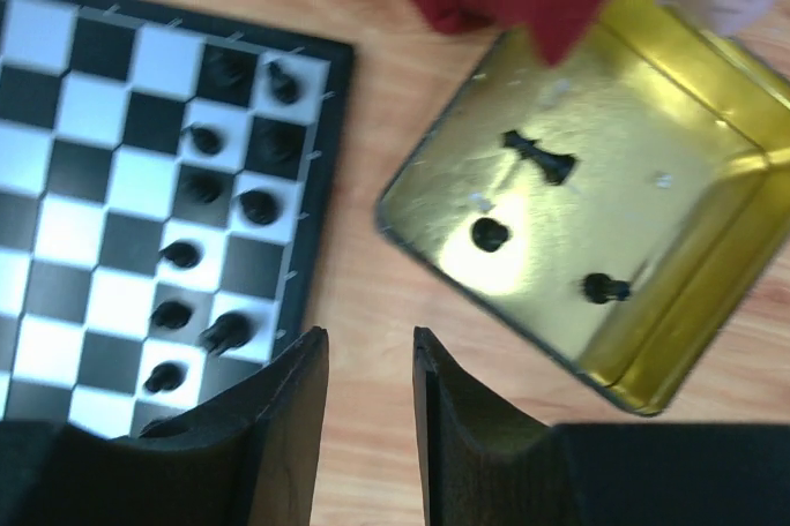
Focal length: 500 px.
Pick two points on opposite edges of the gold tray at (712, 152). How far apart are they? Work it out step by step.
Actual size ≈ 17.6 cm
Opposite edges: (473, 75), (753, 281)
Apparent size = sqrt((753 - 473)^2 + (281 - 75)^2) = 348 px
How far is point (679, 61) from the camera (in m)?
0.269
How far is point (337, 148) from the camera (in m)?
0.274
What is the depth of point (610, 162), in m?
0.280
